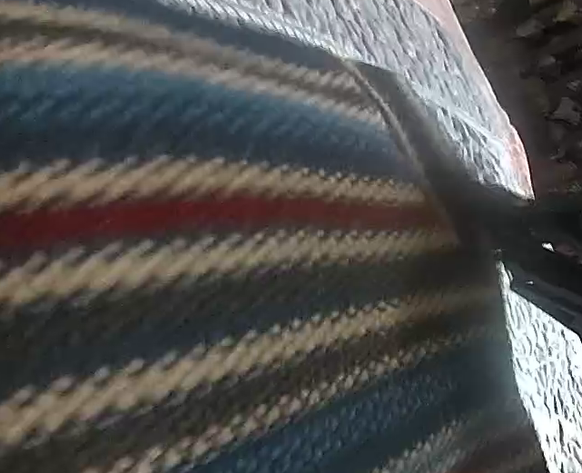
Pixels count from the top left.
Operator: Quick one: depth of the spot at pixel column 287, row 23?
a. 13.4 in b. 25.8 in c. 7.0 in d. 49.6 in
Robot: a.
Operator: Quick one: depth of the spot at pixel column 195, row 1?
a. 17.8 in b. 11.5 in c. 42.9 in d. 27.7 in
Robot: b.
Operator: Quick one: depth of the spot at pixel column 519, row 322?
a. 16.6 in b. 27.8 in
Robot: a.
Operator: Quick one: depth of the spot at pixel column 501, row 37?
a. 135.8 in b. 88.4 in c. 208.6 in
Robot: b.
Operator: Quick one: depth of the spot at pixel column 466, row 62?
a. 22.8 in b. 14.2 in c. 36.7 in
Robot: a.
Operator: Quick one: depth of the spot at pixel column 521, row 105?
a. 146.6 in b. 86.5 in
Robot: b.
